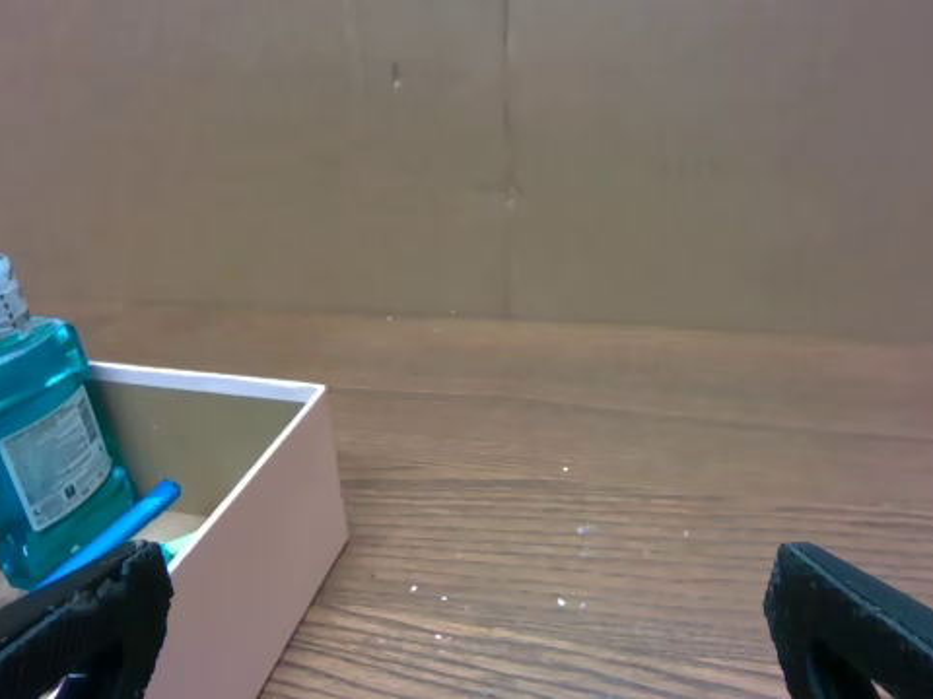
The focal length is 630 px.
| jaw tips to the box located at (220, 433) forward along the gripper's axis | 22 cm |
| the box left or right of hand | left |
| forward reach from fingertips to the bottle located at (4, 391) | 18 cm |
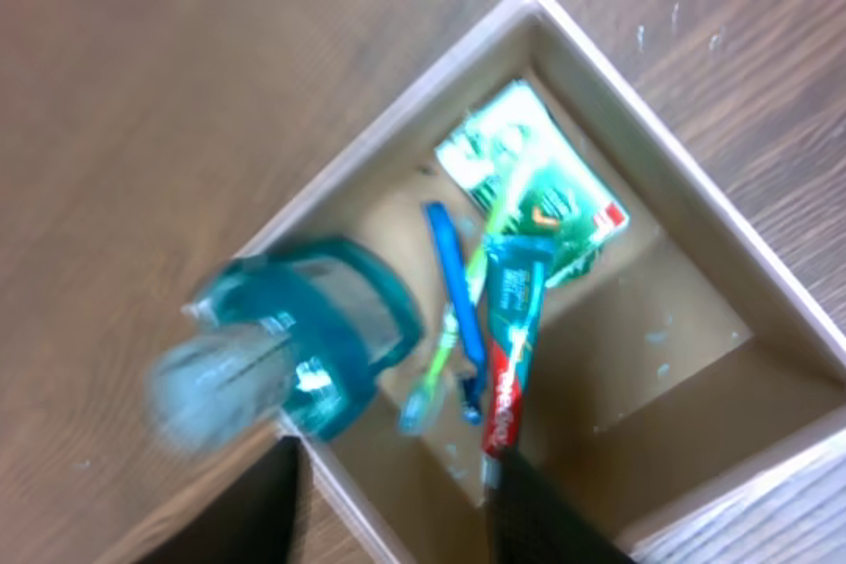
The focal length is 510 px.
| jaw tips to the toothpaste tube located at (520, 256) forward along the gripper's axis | 16 cm |
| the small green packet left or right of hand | right |
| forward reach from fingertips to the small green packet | 18 cm |
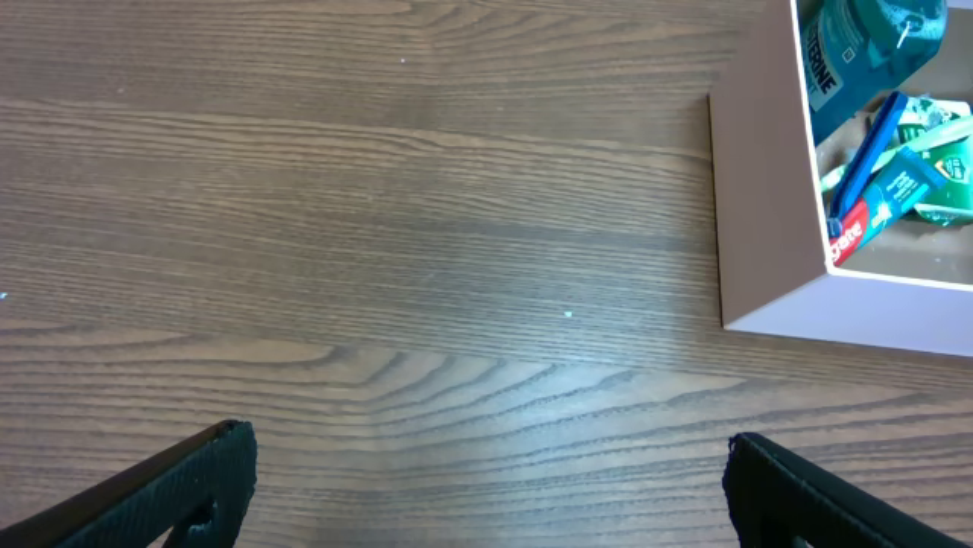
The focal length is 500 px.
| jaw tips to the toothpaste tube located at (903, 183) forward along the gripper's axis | 24 cm |
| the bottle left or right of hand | right |
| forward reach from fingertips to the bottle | 19 cm |
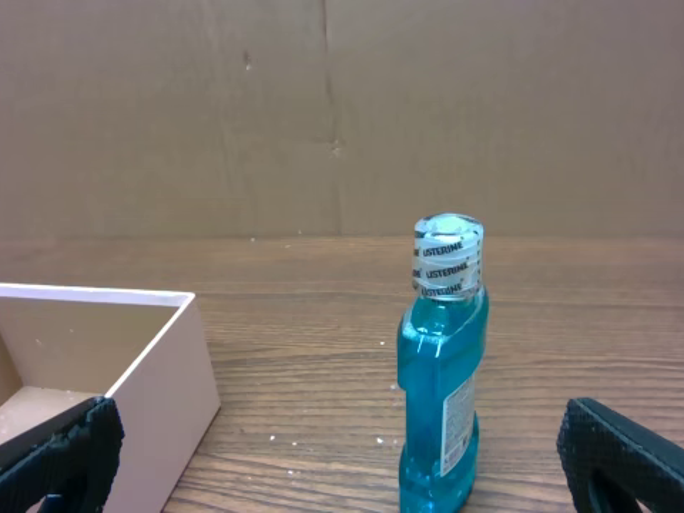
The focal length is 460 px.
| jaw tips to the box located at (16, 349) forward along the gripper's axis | 23 cm |
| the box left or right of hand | left |
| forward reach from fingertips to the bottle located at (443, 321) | 10 cm |
